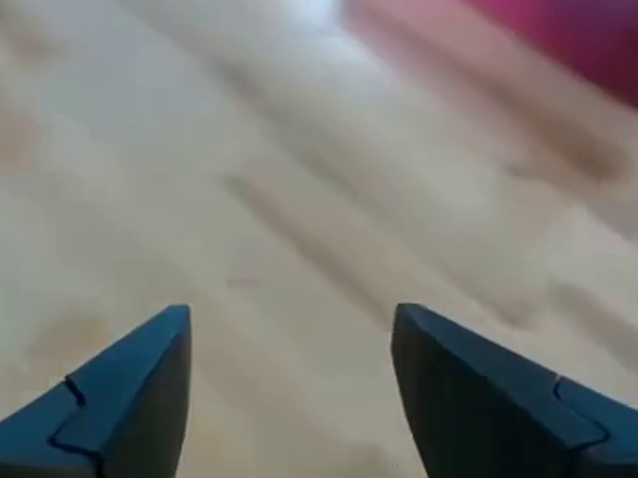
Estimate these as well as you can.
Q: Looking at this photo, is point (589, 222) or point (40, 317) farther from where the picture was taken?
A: point (589, 222)
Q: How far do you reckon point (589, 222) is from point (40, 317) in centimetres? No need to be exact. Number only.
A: 28
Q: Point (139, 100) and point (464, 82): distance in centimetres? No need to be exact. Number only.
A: 19
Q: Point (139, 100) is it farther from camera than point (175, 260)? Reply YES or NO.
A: YES.
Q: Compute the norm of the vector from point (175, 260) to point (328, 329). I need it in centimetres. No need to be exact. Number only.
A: 8
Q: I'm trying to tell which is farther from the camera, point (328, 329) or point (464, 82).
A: point (464, 82)
